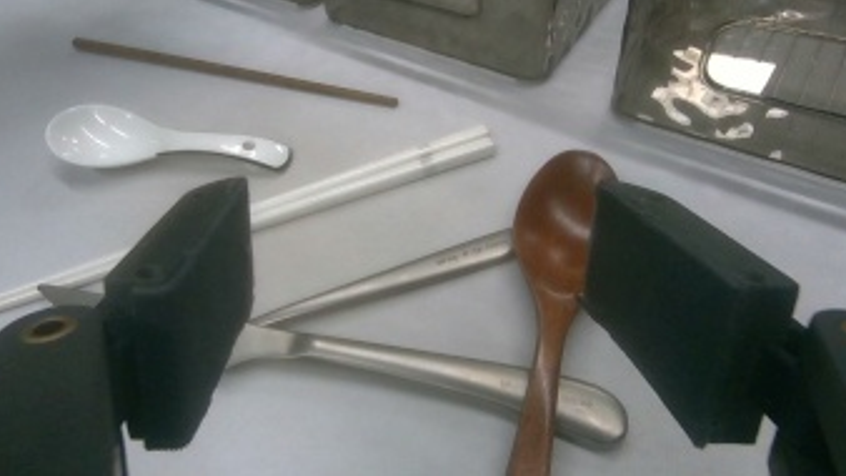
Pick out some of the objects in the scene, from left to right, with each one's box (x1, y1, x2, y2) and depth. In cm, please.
- white ceramic spoon: [45, 105, 290, 168], 29.4 cm
- brown wooden chopstick: [73, 38, 398, 108], 36.6 cm
- silver metal utensil: [228, 323, 628, 448], 16.8 cm
- silver metal utensil: [250, 228, 513, 326], 21.9 cm
- brown wooden spoon: [508, 150, 616, 476], 20.6 cm

